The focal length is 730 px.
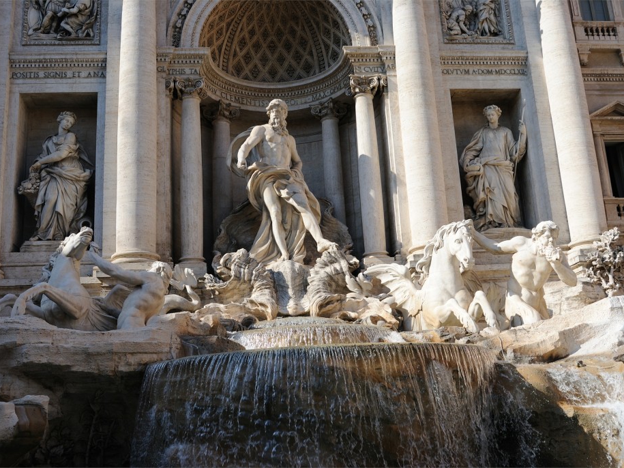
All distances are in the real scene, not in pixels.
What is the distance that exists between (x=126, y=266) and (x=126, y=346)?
5893 millimetres

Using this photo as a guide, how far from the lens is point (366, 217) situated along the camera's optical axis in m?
16.5

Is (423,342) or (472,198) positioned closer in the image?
(423,342)

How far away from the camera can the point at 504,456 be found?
8913 millimetres

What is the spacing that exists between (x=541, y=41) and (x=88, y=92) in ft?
35.7

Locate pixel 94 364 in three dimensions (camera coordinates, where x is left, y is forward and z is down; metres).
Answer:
(2.70, 9.04, 1.62)

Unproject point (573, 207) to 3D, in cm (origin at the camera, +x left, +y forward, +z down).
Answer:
(-576, 1617, -58)

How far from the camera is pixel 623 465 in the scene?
8.39 metres

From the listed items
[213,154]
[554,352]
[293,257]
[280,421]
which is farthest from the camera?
[213,154]

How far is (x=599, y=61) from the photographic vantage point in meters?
18.7

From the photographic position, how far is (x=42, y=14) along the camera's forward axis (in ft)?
57.7

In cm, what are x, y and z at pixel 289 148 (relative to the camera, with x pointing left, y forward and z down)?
(51, 1653, -193)

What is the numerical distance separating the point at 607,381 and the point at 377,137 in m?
9.71

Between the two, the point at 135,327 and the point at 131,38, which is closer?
the point at 135,327

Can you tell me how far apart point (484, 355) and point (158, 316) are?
462 cm

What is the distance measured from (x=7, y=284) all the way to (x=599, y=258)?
12251 mm

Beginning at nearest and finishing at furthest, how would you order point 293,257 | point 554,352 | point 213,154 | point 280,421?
point 280,421
point 554,352
point 293,257
point 213,154

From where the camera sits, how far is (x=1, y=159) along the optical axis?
16040 millimetres

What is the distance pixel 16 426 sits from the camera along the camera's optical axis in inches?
299

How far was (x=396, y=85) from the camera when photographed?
1732 centimetres

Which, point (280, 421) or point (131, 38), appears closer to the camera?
point (280, 421)

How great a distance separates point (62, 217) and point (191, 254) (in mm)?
3049

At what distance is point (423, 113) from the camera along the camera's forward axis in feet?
54.0
